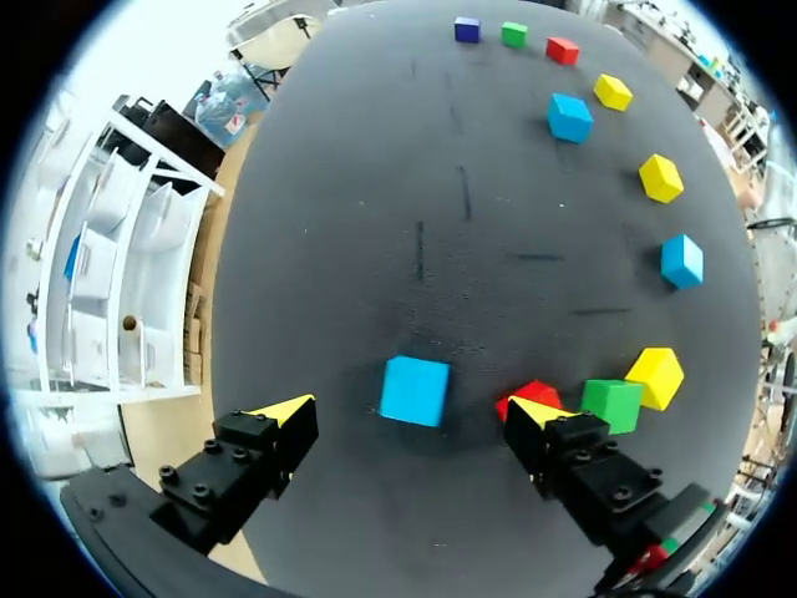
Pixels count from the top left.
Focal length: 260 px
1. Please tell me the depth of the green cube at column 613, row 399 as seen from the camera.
about 0.108 metres
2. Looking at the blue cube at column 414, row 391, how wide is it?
about 0.030 metres
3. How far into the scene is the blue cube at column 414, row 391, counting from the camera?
about 0.125 metres
